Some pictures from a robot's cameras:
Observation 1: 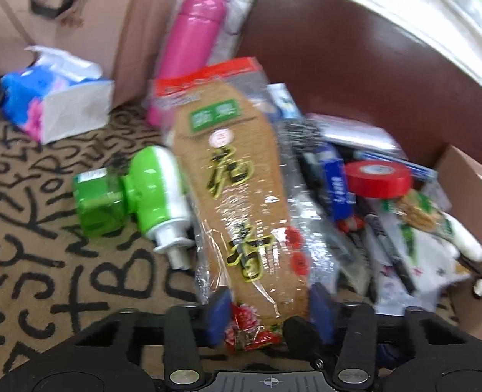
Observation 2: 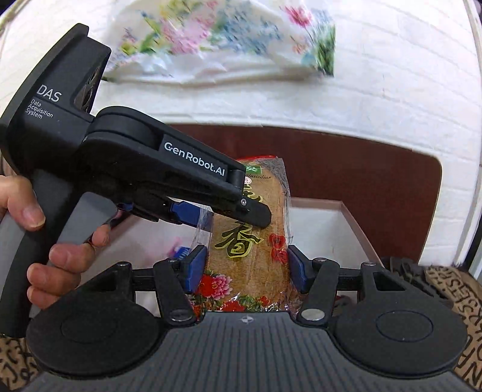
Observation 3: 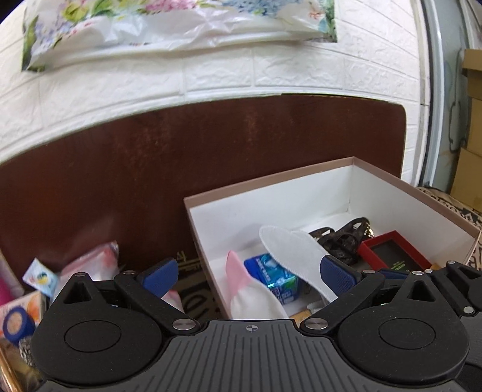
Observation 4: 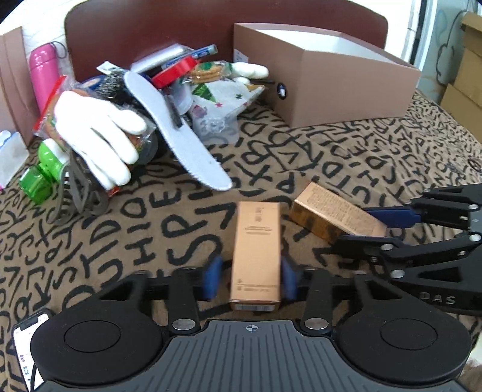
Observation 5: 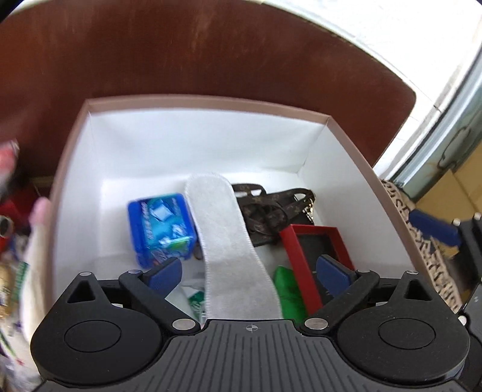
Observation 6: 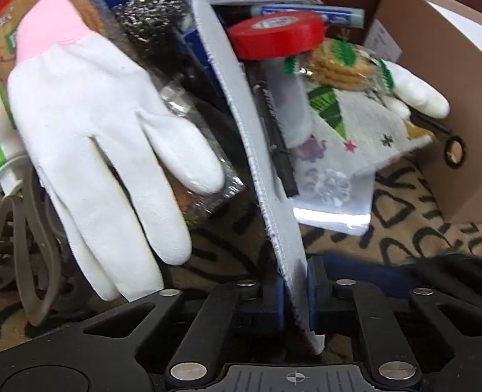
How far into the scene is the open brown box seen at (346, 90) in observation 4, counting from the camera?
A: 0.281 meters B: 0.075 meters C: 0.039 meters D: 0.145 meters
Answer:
A
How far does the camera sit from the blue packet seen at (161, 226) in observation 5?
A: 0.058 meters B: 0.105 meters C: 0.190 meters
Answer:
C
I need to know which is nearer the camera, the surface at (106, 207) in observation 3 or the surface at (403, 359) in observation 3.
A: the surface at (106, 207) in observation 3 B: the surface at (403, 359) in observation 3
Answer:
B
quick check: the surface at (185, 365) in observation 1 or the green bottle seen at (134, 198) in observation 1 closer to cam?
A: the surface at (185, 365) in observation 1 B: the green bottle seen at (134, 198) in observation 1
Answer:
A
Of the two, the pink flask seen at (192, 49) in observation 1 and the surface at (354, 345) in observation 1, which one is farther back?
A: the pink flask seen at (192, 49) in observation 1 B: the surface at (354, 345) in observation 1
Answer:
A
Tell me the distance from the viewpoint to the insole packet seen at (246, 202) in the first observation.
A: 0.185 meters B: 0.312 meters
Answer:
A
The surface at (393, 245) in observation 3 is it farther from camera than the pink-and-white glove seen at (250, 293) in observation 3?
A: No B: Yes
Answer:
B
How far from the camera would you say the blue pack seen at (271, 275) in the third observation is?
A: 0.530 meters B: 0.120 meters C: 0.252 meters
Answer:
C
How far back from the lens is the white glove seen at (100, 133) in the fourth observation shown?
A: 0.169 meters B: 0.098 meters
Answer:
A
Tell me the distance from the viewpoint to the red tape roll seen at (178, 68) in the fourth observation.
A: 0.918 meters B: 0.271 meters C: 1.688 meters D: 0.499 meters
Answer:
B
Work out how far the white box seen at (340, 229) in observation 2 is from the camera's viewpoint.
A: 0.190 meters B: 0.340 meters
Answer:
B
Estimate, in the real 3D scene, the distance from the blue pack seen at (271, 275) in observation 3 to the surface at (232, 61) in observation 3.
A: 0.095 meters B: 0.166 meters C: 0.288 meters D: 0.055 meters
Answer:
C
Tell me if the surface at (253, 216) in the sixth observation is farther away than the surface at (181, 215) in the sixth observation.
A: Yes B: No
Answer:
A
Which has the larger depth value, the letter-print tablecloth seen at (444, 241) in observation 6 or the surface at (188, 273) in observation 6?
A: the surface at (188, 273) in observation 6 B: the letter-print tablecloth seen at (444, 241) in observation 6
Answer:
B
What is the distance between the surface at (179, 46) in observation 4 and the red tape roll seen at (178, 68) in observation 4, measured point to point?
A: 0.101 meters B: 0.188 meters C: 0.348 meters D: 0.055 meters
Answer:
A
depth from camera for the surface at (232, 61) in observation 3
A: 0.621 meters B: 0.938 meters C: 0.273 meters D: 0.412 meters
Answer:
C
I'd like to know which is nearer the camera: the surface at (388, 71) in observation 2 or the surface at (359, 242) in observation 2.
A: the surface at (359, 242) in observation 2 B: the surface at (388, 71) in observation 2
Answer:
A
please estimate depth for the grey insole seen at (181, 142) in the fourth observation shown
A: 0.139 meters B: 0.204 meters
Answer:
B
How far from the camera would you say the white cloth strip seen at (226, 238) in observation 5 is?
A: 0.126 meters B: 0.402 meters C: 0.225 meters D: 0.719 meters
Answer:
C
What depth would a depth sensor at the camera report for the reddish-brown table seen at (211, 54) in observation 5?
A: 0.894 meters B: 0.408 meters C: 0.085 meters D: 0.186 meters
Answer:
D
